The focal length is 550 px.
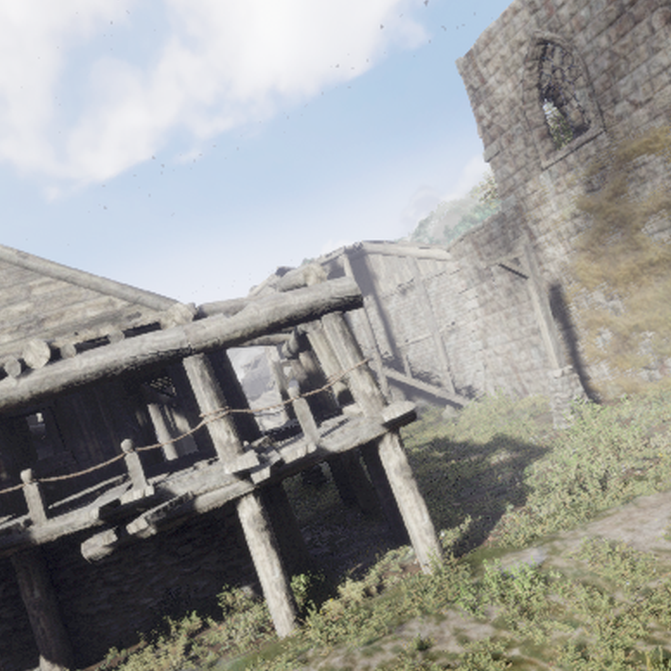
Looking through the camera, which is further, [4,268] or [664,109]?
[664,109]

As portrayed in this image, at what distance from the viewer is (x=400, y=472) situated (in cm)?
862

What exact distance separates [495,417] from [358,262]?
13.8 metres

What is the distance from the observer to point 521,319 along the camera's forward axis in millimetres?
21065

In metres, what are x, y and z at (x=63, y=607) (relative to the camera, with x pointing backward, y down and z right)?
(-9.24, 5.03, -5.02)

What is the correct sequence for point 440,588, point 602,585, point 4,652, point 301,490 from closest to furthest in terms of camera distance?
point 602,585
point 440,588
point 4,652
point 301,490

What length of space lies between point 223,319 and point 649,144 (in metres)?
11.5

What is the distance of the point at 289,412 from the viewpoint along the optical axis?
19.5m

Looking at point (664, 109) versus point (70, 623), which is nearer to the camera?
point (70, 623)

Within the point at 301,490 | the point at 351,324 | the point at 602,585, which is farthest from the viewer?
the point at 351,324

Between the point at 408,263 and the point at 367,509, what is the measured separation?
19.3 metres

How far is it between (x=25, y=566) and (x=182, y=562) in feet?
8.98

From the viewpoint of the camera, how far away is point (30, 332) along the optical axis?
34.3 ft

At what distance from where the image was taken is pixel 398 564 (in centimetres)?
971

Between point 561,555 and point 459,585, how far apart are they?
4.58ft

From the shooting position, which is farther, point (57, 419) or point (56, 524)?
point (57, 419)

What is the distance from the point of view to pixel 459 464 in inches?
620

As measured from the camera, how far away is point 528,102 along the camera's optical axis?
17.2m

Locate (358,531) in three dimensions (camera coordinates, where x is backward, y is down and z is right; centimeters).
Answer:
(-1249, 462, 51)

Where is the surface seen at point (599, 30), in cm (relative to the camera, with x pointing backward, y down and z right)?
(-1500, -718, 624)

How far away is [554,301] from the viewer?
17891 millimetres

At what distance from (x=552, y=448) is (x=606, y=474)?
392cm

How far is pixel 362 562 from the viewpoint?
407 inches
